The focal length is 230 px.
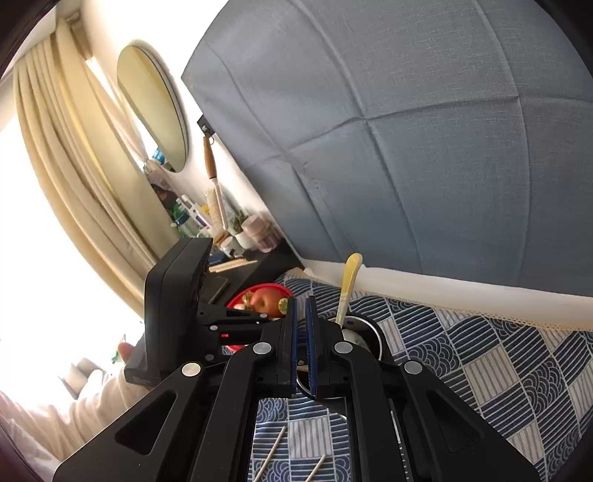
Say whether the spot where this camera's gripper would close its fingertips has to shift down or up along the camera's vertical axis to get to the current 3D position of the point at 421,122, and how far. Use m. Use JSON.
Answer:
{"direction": "up", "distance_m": 0.183}

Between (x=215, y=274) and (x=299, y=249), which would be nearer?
(x=299, y=249)

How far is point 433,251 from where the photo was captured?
13.38 inches

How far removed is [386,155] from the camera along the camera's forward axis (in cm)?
27.8

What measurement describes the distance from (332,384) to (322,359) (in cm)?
1.3

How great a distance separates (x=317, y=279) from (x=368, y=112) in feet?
1.410

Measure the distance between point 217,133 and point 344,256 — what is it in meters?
0.435

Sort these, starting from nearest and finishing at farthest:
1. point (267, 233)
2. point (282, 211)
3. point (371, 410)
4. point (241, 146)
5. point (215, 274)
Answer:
point (371, 410) → point (241, 146) → point (282, 211) → point (267, 233) → point (215, 274)

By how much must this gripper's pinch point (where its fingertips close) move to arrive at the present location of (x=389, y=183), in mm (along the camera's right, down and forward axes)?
(137, -129, 180)

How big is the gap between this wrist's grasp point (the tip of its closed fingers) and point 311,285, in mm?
422

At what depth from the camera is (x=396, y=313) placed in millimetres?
375

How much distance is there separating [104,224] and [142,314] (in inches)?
18.31

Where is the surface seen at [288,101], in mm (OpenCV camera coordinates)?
(-12, -230, 308)

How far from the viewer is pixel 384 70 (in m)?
0.191

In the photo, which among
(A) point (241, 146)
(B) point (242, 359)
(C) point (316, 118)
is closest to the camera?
(B) point (242, 359)

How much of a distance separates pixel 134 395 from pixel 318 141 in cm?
39.1

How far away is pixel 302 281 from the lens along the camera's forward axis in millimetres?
583

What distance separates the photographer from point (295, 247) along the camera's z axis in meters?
0.661

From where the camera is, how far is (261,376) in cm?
6.7

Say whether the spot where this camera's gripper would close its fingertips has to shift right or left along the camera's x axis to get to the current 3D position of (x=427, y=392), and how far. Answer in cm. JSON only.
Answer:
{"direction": "right", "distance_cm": 4.0}

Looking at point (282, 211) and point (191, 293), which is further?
point (282, 211)

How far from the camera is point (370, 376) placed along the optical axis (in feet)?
0.201

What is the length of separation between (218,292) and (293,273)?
0.727 feet

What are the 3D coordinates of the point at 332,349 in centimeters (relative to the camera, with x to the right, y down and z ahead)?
(1.4, 3.8, 7.8)

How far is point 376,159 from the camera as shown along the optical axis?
11.55 inches

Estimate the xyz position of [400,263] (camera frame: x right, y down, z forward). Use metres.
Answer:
(0.208, 0.033, 0.420)

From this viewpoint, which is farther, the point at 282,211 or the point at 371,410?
the point at 282,211
